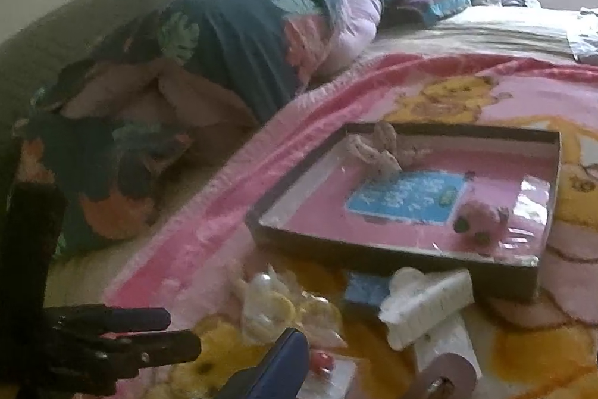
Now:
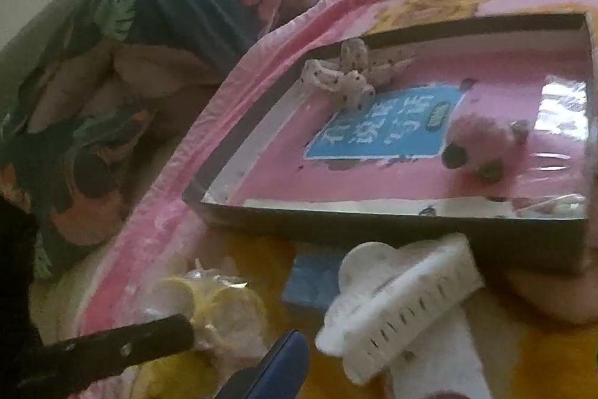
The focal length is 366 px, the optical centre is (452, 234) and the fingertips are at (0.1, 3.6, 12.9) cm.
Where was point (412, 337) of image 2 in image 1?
[432, 325]
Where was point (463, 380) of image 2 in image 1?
[462, 351]
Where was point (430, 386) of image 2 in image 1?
[441, 352]
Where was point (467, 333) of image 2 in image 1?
[463, 328]
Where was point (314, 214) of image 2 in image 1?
[362, 247]
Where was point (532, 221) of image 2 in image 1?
[509, 266]
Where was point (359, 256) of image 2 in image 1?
[402, 275]
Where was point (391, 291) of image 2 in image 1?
[426, 294]
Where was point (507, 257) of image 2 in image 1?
[489, 288]
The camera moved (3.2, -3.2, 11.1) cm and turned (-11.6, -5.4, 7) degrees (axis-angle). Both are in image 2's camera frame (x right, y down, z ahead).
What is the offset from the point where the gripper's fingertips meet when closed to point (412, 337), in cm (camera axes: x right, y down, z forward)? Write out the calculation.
Same point in image 1: (432, 325)
Lens distortion: small
With the camera's turn undone = (432, 325) rotated by (11.6, 5.4, -7) degrees = (473, 249)
Shift in y = 249 - 337 = -88 px
Pixels from centre = 249 - 234 = 15 px
Depth = (focal length × move down - pixels from centre × move ahead) / shift = (366 × (-3.2) - 15 × 11.1) / (-88) = (-1171.2 - 166.5) / (-88) = -1337.7 / (-88) = 15.2 cm
Right of the camera = (x - centre x) × depth / focal length = (412 - 452) × 15.2 / 366 = -1.7 cm
Down from the camera = (y - centre y) × depth / focal length = (337 - 234) × 15.2 / 366 = 4.3 cm
Offset = (right, down, depth) - fingertips = (-1.7, 4.3, 15.2) - (0.1, 3.6, 12.9) = (-1.8, 0.7, 2.3) cm
Between the fingers? no
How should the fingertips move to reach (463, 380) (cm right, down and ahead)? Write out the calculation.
Same point in image 1: (462, 351)
Lens distortion: small
With the camera's turn undone = (462, 351) rotated by (11.6, 5.4, -7) degrees = (505, 270)
Shift in y = 270 - 380 = -110 px
Pixels from centre = 270 - 234 = 36 px
Depth = (focal length × move down - pixels from centre × move ahead) / shift = (366 × (-3.2) - 36 × 11.1) / (-110) = (-1171.2 - 399.6) / (-110) = -1570.8 / (-110) = 14.3 cm
Right of the camera ≈ 0.5 cm
Down from the camera ≈ 6.1 cm
Offset = (right, down, depth) - fingertips = (0.5, 6.1, 14.3) - (0.1, 3.6, 12.9) = (0.4, 2.5, 1.4) cm
Between the fingers? no
